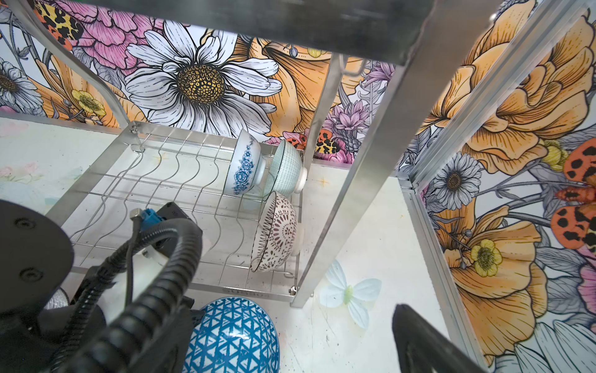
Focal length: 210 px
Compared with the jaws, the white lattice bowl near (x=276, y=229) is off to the left.
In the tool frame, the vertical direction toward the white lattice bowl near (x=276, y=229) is down.
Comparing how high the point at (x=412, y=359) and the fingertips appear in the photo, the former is lower.
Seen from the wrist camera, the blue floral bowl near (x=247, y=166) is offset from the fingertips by 7.0 centimetres to the left.
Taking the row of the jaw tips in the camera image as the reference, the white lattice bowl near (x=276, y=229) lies above it.
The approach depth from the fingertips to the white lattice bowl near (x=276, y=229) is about 15.5 centimetres.
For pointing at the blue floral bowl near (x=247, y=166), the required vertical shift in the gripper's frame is down.
